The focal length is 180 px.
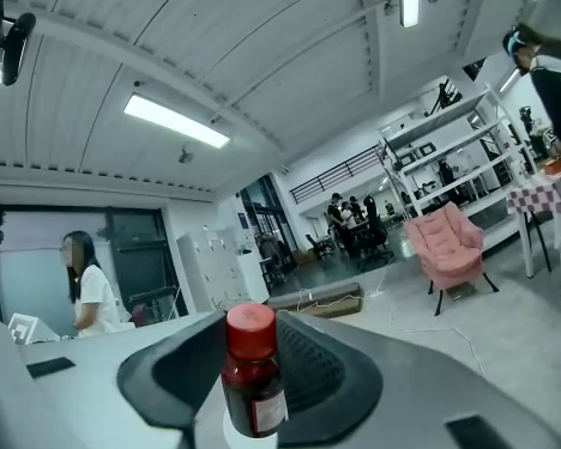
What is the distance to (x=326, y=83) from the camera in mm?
2211

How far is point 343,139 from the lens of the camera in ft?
19.701

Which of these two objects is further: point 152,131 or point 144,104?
point 152,131

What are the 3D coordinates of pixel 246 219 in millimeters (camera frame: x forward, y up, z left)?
(4960, 134, 943)

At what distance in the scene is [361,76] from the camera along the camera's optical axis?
7.324 feet

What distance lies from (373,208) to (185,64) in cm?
333.5

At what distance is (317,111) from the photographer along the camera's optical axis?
279.6 centimetres

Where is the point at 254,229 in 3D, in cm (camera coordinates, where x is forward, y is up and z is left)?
(513.5, -13.8, 73.1)

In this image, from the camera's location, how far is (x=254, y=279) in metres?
3.554

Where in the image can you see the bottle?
[254, 388]

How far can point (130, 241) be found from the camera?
238.1 centimetres

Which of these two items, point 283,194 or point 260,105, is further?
point 283,194

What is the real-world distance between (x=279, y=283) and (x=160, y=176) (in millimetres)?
3784

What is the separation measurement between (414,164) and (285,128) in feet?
6.678

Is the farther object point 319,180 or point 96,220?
point 319,180

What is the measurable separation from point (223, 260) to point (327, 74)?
10.871 ft

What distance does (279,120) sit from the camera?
2.671 meters

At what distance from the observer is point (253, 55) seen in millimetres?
1460
